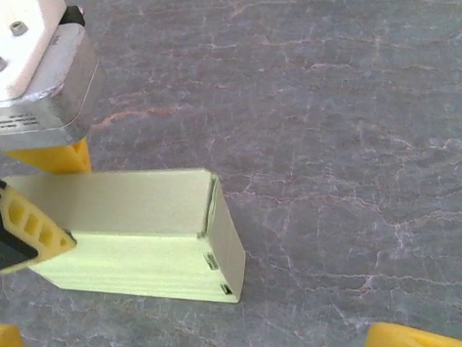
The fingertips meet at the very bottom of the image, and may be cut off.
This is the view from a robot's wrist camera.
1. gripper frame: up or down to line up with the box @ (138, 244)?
down
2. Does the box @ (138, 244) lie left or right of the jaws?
left
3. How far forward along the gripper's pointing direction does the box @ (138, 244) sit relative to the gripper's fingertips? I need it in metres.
0.108
